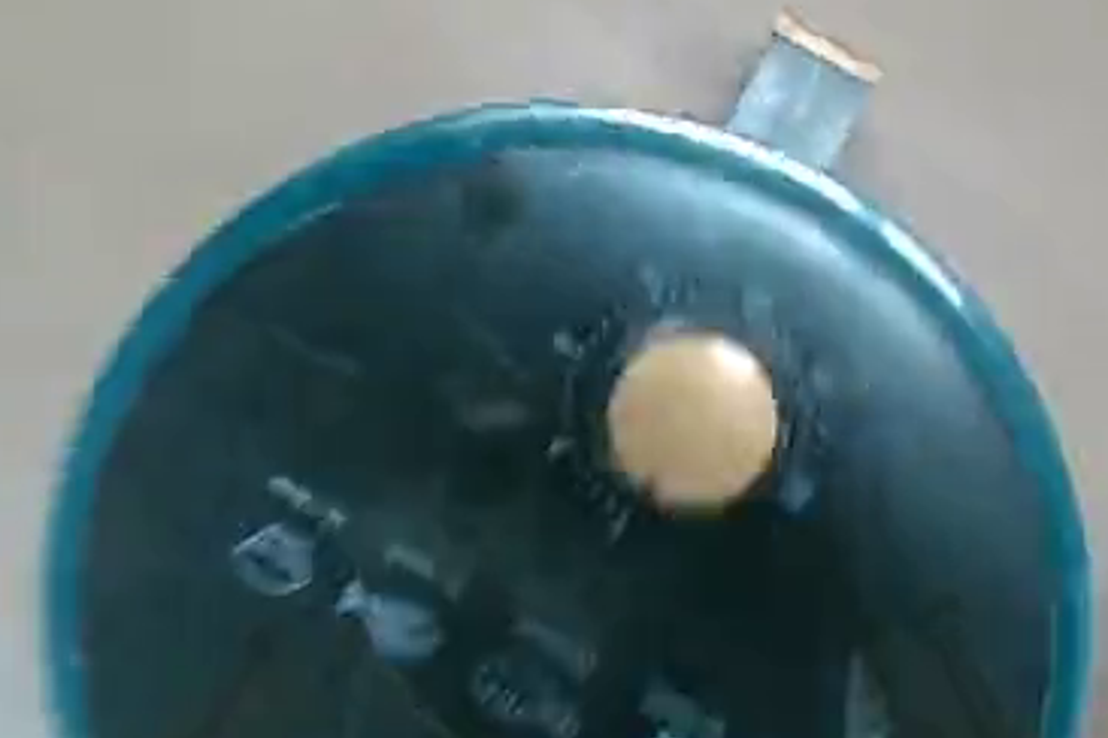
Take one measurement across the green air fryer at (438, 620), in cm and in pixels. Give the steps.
True size: about 20.8 cm
Edge pixels: (56, 728), (1058, 447)
Size in the image = sqrt((1058 - 56)^2 + (728 - 447)^2) = 1041 px
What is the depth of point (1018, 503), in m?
0.228
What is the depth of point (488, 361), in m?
0.226
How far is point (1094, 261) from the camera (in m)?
0.481
